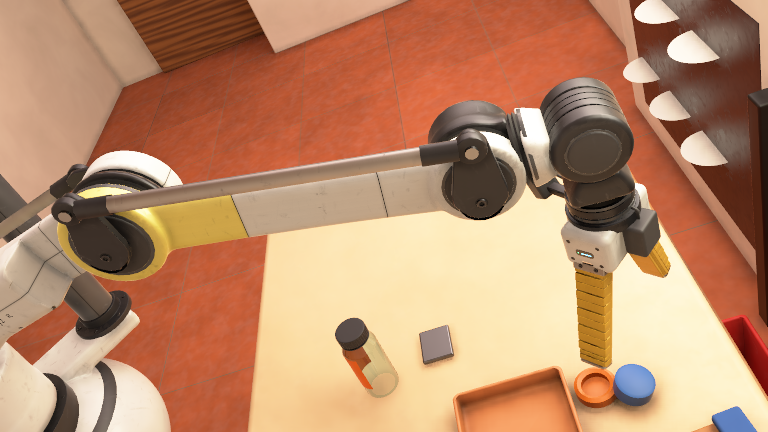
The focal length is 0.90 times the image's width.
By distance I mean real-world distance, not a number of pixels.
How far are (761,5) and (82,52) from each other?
3.98m

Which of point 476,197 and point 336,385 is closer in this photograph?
point 476,197

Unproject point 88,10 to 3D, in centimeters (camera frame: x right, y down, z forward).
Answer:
(-182.1, -126.6, 427.7)

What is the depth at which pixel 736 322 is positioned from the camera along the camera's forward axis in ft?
4.93

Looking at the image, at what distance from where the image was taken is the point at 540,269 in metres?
1.08

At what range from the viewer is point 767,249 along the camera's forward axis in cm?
150.6

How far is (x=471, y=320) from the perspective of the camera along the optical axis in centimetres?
106.0

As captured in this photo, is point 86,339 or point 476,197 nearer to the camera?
point 476,197

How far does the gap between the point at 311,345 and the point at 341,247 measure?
0.23m

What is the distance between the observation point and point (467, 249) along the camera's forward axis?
1178mm

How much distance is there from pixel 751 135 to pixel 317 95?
2.40 m

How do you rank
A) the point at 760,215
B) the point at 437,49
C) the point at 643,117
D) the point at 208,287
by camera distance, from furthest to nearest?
the point at 437,49
the point at 208,287
the point at 643,117
the point at 760,215

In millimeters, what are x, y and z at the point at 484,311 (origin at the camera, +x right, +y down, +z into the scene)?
(154, 146, 1063)

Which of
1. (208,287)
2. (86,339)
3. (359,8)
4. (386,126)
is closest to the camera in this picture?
(86,339)

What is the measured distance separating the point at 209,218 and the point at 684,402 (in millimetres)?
605

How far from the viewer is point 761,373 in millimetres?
1495

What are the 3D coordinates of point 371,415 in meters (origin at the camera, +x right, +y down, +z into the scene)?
(-0.018, 0.287, 0.997)

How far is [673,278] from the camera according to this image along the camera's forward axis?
0.98 meters

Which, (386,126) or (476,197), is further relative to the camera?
(386,126)

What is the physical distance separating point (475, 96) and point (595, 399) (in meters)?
2.19

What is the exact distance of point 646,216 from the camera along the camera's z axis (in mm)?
648

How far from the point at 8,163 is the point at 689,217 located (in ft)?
9.70

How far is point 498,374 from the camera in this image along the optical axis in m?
0.97
